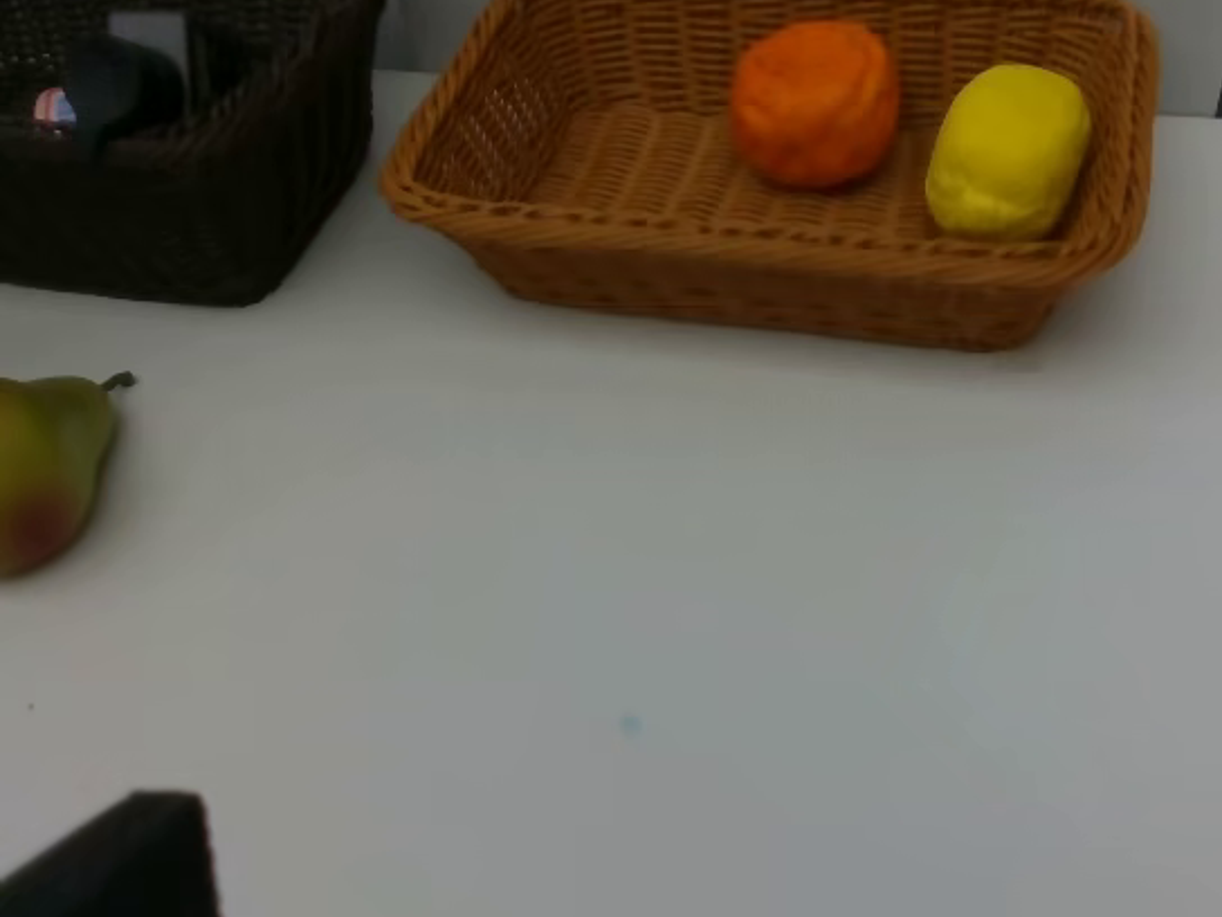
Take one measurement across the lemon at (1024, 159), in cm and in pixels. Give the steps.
True size ~ 5.7 cm
Opposite edges: (939, 131), (1076, 177)
Apparent size = sqrt((1076 - 939)**2 + (177 - 131)**2) = 145 px
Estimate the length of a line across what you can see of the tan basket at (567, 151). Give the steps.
True size ~ 29.7 cm
Opposite edges: (400, 141), (1149, 176)
Apparent size = sqrt((1149 - 400)**2 + (176 - 141)**2) = 750 px
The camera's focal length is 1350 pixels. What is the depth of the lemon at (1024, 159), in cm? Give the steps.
Depth = focal length * true size / apparent size = 1350 * 5.7 / 145 = 53.1 cm
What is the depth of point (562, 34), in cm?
64.8
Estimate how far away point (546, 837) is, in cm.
41.8
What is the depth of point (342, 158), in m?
0.632
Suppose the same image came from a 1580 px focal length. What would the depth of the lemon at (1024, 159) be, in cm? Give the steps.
Depth = focal length * true size / apparent size = 1580 * 5.7 / 145 = 62.1 cm
